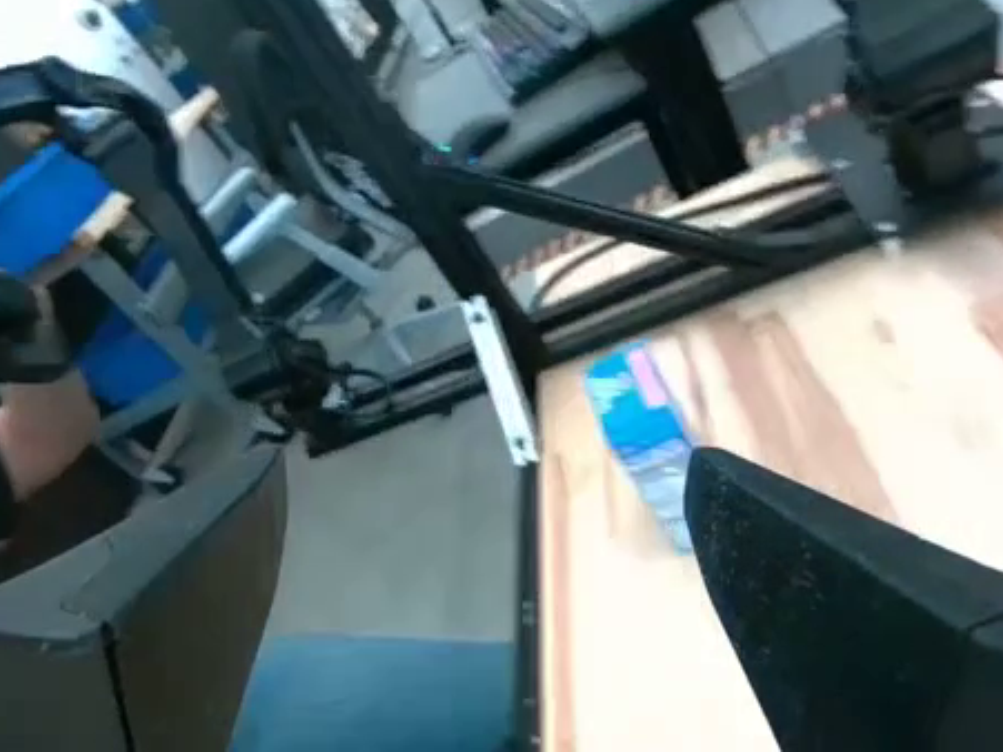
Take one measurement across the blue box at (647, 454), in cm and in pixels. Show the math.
Physical span ≈ 4.2 cm
Endpoints: (622, 466), (689, 435)
Span in the image = √((689 - 622)² + (466 - 435)²) = 74 px
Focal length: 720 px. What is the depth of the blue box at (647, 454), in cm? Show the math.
Distance = focal length × physical span / span in the image = 720 × 4.2 / 74 = 40.9 cm
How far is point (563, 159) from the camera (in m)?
0.964
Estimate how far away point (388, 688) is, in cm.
62.7
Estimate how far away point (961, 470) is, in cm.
41.8
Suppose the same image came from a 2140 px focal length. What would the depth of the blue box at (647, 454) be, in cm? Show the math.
Distance = focal length × physical span / span in the image = 2140 × 4.2 / 74 = 121.5 cm
